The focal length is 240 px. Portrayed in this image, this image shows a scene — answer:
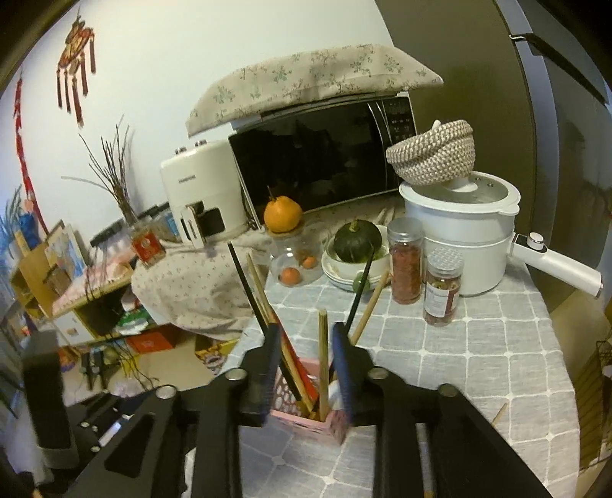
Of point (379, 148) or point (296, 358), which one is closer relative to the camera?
point (296, 358)

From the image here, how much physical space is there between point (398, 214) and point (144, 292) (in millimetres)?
821

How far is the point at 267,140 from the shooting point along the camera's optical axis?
18.28 inches

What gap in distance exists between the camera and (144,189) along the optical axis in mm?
761

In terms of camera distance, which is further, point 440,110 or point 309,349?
point 440,110

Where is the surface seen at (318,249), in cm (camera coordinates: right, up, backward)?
(2.4, 4.6, -53.6)

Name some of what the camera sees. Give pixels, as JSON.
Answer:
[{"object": "fridge", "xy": [565, 126]}]

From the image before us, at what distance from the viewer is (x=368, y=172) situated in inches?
20.50

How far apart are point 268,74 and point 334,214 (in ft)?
1.265

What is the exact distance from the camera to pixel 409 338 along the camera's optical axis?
0.340 meters

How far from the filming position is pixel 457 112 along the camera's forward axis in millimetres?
466

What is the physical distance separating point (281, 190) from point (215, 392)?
51.6cm

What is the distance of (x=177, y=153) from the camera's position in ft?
1.815

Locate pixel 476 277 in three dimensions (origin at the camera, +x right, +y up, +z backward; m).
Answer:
(0.284, -0.014, -0.325)

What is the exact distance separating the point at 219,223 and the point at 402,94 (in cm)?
59.9

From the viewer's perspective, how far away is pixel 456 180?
31.8 cm

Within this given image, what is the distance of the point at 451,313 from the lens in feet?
1.047
